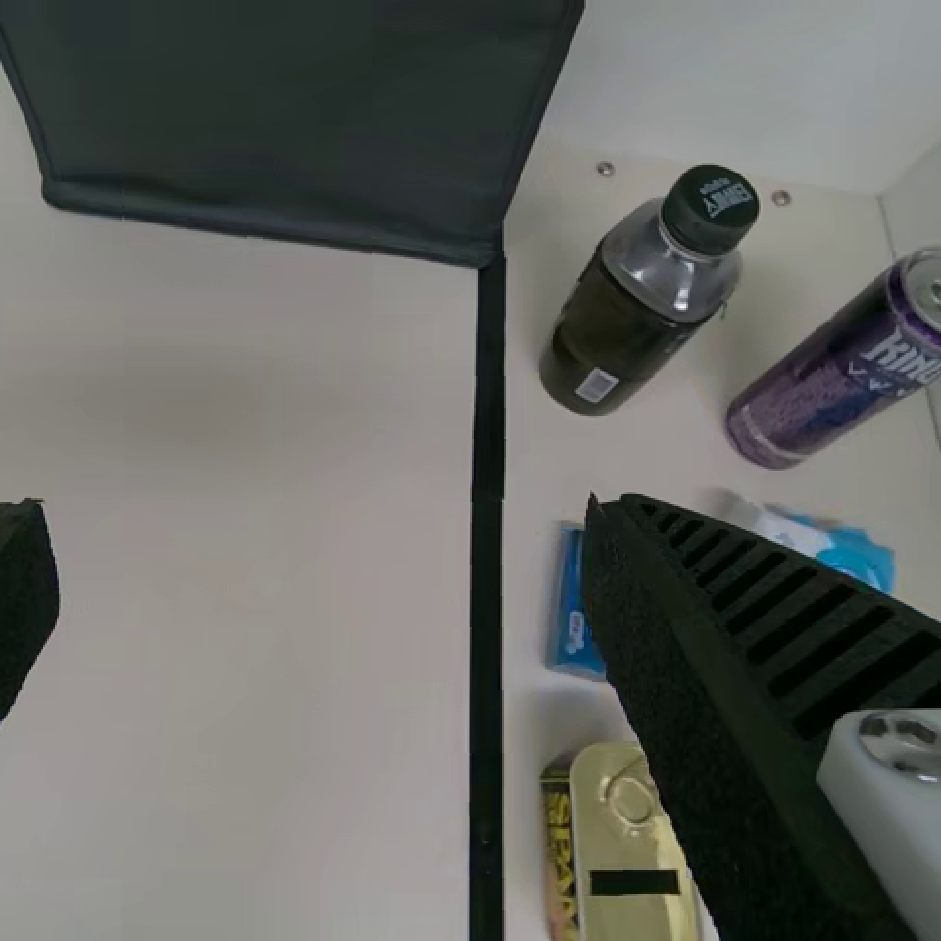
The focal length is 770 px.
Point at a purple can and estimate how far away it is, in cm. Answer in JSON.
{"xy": [924, 318], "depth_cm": 36.0}
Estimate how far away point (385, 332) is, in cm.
50.1
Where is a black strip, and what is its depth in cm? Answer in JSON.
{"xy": [493, 279], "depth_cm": 53.0}
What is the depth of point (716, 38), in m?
0.509
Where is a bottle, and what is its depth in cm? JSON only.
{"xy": [661, 273], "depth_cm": 38.2}
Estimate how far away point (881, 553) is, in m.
0.439
